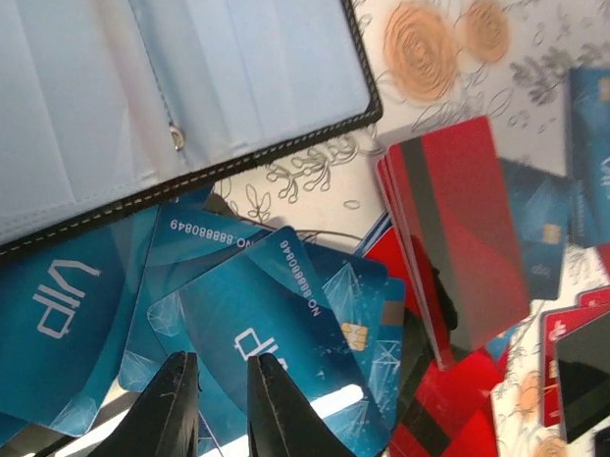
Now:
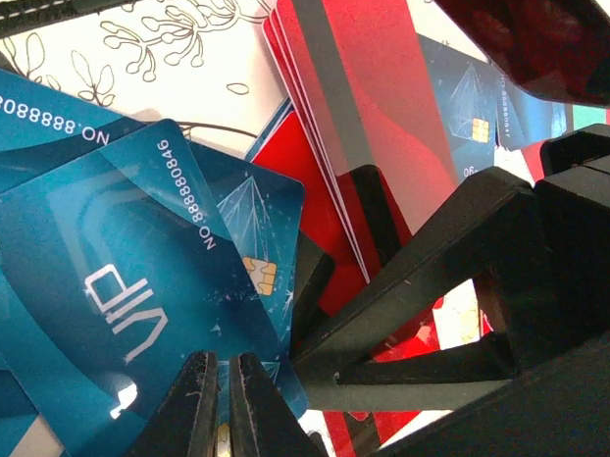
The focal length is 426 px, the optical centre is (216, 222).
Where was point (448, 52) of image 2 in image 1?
[527, 170]
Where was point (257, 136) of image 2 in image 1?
[362, 239]
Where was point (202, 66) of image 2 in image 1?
[328, 190]
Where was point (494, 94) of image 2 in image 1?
[568, 201]
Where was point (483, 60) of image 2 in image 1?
[561, 172]
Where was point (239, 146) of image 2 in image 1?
[349, 246]
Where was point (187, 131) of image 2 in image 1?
[314, 237]
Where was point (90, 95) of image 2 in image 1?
[255, 213]
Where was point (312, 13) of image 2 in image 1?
[414, 155]
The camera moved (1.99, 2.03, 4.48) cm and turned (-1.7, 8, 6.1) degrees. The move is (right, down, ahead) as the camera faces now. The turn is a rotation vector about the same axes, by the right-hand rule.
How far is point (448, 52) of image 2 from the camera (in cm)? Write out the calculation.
Match in image 1: (527, 170)
Lens distortion: small
Corrected for the turn = (527, 170) rotated by (1.7, -8, -6.1) degrees = (438, 135)
Shift in y = 135 - 52 = 83 px
Pixels from centre = 135 - 222 = -87 px
Depth = (focal length * move down - pixels from centre * move ahead) / shift = (426 * 2.03 - (-87) * 4.48) / 83 = (864.78 - (-389.76)) / 83 = 1254.54 / 83 = 15.1 cm
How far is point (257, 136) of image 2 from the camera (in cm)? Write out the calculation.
Match in image 1: (362, 239)
Lens distortion: small
Corrected for the turn = (362, 239) rotated by (1.7, -8, -6.1) degrees = (299, 214)
Shift in y = 214 - 136 = 78 px
Pixels from centre = 214 - 222 = -8 px
Depth = (focal length * move down - pixels from centre * move ahead) / shift = (426 * 2.03 - (-8) * 4.48) / 78 = (864.78 - (-35.84)) / 78 = 900.62 / 78 = 11.5 cm
